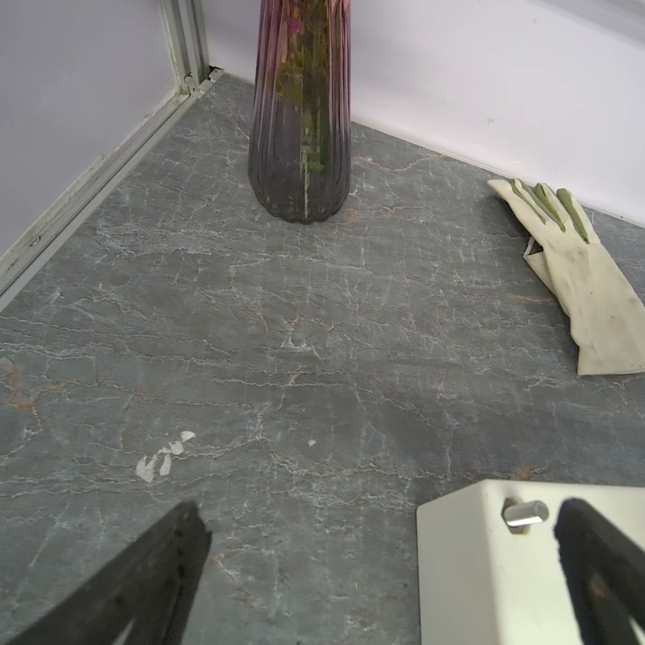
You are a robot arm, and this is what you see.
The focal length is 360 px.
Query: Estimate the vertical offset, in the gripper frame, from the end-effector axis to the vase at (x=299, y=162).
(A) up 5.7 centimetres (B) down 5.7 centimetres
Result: (A) up 5.7 centimetres
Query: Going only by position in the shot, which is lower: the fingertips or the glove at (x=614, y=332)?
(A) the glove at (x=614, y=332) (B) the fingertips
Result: (B) the fingertips
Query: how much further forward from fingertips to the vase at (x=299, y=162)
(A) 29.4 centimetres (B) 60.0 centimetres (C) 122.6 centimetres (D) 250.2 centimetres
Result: (A) 29.4 centimetres
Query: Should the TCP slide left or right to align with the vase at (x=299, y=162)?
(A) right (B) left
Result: (B) left
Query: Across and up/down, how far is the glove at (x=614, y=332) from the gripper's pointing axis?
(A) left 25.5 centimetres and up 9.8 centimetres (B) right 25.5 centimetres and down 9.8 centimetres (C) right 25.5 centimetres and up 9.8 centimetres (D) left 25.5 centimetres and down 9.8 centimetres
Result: (B) right 25.5 centimetres and down 9.8 centimetres
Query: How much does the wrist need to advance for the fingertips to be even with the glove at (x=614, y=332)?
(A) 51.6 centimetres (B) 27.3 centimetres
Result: (B) 27.3 centimetres
